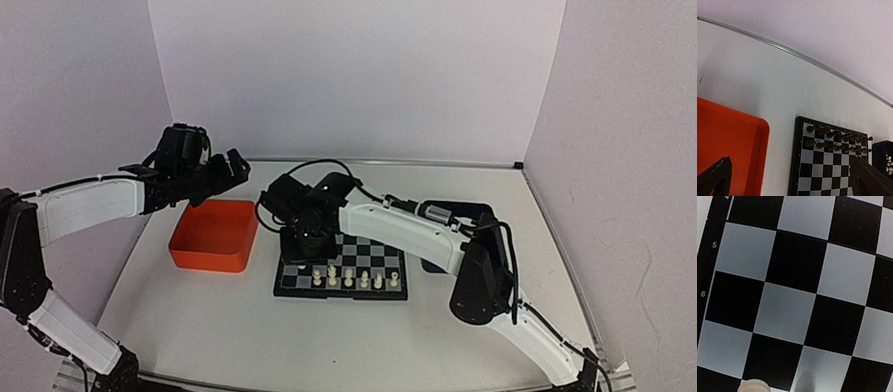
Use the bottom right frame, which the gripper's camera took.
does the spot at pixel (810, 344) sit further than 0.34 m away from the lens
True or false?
False
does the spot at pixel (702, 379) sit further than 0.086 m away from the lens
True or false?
True
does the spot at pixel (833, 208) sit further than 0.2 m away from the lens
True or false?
False
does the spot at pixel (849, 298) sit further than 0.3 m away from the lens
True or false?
False
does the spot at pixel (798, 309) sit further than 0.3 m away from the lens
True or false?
False
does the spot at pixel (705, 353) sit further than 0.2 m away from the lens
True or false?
False
